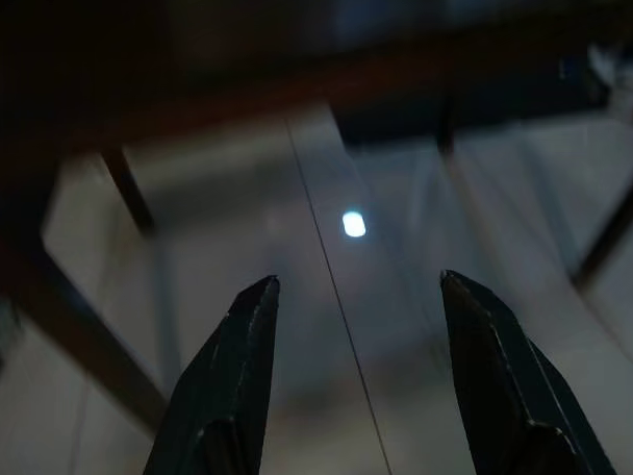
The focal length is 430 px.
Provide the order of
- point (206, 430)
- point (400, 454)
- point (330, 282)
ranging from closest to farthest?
point (206, 430) → point (400, 454) → point (330, 282)

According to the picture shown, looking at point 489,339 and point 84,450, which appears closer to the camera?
point 489,339

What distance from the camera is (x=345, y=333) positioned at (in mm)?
876

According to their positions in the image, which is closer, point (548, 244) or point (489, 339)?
point (489, 339)

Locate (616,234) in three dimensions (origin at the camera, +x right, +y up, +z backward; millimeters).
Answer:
(590, 5, -829)

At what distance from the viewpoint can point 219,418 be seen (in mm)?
68

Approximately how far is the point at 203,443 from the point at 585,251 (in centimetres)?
105.7

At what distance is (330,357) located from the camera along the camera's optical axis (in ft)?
2.789

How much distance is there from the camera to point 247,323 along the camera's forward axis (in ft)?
0.283

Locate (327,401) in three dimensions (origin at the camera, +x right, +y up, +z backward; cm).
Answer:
(2.1, -30.8, -80.7)

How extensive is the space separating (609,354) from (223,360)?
3.078ft

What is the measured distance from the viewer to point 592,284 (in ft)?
2.892

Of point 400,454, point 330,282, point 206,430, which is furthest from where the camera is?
point 330,282

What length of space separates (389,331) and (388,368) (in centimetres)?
7.3

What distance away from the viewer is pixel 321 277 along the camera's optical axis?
3.135 feet

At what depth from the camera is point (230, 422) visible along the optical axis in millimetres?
68

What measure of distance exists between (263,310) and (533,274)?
93.5 cm

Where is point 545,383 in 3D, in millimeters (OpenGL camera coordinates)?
(39, -25, -73)

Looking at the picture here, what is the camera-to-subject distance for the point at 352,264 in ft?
3.183

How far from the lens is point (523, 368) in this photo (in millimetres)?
74

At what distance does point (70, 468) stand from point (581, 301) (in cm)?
101.8

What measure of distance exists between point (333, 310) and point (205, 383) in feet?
2.769

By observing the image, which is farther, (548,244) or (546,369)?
(548,244)
